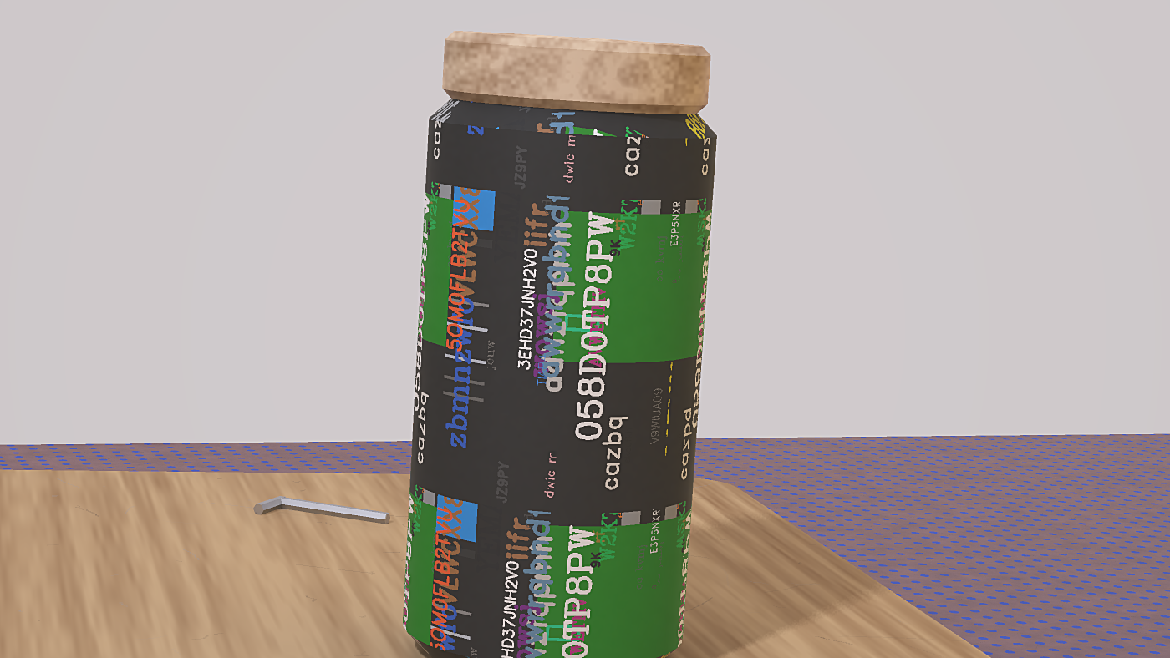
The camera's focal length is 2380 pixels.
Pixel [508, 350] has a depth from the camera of 20.4 inches.
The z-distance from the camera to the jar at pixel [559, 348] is 20.3 inches.
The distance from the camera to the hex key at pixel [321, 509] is 27.3 inches.
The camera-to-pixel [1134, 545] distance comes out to 180.1 inches.
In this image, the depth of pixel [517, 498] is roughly 20.5 inches.
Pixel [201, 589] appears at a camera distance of 23.6 inches.
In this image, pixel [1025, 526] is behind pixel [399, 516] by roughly 157.2 inches.
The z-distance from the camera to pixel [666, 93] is 20.4 inches.
